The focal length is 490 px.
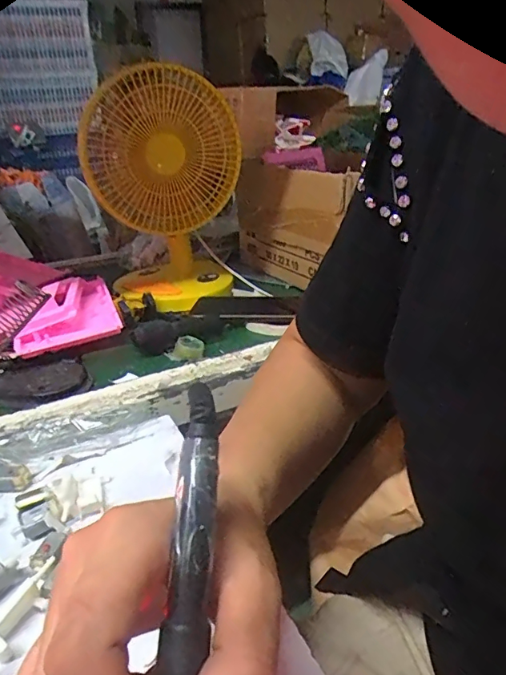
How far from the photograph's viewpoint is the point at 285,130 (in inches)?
82.81

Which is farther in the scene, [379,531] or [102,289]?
[379,531]

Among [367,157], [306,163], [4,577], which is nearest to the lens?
[367,157]

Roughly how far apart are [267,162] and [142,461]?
630 millimetres

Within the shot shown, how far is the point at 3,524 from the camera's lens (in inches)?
14.99

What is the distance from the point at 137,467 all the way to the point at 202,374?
0.447 feet

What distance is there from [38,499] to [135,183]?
1.443 feet

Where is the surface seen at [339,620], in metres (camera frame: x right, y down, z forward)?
(0.063, 0.206, 0.359)

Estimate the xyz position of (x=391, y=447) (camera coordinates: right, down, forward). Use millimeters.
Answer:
(250, 199, 891)

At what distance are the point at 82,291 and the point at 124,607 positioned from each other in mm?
595

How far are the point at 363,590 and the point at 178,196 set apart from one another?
1.766ft

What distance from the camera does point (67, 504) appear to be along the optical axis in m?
0.37

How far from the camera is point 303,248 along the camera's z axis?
2.408 feet

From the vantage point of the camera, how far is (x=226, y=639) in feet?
0.52

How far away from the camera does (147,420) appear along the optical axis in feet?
1.58

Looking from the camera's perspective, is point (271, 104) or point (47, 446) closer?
point (47, 446)

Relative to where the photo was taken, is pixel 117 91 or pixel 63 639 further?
pixel 117 91

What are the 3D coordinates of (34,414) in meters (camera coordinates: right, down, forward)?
(-0.213, 0.074, 0.480)

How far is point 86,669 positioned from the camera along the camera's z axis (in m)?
0.14

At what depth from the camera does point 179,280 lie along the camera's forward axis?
2.609ft

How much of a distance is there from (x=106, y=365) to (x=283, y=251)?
352 millimetres

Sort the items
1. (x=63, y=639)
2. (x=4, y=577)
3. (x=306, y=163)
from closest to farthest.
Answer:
(x=63, y=639)
(x=4, y=577)
(x=306, y=163)

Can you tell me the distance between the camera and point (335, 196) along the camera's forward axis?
654mm
